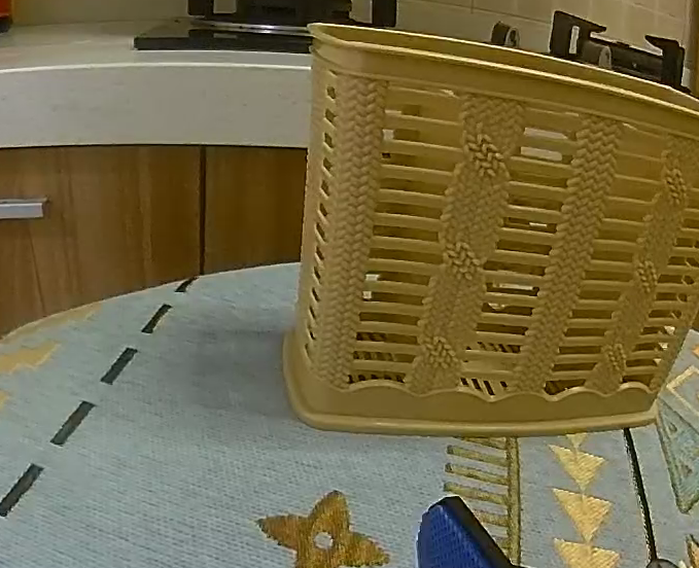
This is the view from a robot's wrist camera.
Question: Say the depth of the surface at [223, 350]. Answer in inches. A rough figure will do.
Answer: 11 in

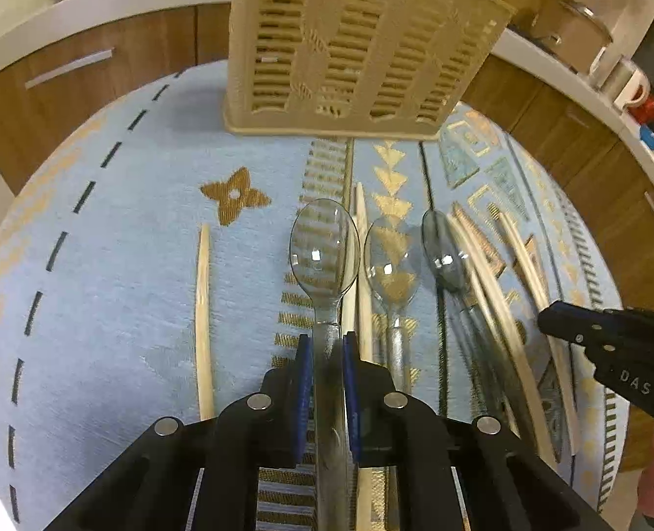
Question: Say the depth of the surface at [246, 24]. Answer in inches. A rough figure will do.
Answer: 5 in

